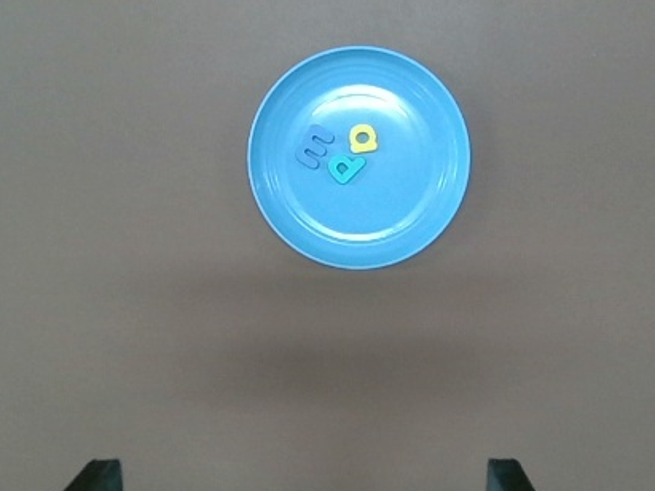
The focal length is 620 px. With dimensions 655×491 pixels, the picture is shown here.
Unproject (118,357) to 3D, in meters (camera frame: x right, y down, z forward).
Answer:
(-0.208, 0.112, 0.621)

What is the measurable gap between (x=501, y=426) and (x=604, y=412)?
0.340ft

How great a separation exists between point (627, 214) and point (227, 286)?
38.5cm

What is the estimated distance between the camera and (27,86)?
0.574m

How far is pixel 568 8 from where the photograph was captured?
535mm

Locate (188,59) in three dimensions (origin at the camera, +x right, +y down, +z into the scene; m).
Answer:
(-0.125, -0.168, 0.561)

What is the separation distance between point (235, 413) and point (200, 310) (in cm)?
11.3

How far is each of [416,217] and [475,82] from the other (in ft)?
0.436

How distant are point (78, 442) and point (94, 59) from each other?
382mm

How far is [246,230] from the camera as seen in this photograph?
1.933ft

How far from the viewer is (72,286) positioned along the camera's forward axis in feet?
2.000

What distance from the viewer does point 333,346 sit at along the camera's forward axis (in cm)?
60.8

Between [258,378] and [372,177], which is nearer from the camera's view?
[372,177]

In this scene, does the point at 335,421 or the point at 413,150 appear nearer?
the point at 413,150

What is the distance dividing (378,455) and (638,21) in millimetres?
478

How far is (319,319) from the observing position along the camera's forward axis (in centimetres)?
60.3

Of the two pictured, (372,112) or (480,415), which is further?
(480,415)

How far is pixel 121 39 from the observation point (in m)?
0.561

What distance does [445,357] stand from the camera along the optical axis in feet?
1.980

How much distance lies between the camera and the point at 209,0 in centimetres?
55.0

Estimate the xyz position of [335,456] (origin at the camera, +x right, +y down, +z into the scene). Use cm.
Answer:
(0.8, 21.5, 63.1)
